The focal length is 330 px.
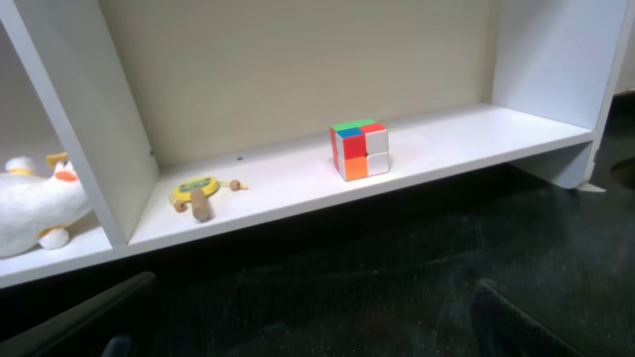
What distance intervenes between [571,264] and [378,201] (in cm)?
22.2

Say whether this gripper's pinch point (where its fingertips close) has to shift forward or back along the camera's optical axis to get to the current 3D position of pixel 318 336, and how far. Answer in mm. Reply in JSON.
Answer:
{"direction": "forward", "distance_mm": 181}

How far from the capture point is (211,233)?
316 millimetres

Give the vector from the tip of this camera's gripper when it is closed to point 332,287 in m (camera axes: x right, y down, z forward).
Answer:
(0.017, 0.076, 0.228)

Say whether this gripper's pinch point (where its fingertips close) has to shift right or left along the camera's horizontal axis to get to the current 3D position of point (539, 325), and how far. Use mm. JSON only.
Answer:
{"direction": "right", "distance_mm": 48}

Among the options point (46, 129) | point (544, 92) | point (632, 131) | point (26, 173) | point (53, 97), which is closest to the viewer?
point (53, 97)

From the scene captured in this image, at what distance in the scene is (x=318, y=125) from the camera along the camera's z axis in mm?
511

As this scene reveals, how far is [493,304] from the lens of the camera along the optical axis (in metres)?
0.085

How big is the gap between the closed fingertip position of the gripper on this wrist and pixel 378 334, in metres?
0.206

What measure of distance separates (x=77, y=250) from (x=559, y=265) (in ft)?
1.492

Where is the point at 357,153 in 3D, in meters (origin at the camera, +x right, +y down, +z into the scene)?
(0.044, -0.030, 0.341)

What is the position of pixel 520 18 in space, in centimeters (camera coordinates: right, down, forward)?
(30.0, -23.9, 47.2)

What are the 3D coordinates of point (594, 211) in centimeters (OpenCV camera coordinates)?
(32.5, 3.5, 37.5)

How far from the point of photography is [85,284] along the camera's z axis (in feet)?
1.258

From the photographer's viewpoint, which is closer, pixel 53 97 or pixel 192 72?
pixel 53 97

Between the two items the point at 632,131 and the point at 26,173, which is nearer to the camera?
the point at 26,173

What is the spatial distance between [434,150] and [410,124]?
114mm

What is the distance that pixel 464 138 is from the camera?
0.433 m

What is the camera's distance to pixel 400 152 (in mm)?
414

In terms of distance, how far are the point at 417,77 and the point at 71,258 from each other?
1.672ft

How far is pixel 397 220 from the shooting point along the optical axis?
412 mm

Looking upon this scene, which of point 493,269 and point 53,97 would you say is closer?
point 53,97

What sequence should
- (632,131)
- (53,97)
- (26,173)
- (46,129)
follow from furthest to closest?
(632,131)
(46,129)
(26,173)
(53,97)

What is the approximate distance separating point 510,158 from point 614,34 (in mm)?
170

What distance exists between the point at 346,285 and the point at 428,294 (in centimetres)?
7.8

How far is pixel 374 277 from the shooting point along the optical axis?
333 mm

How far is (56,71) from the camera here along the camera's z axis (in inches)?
9.64
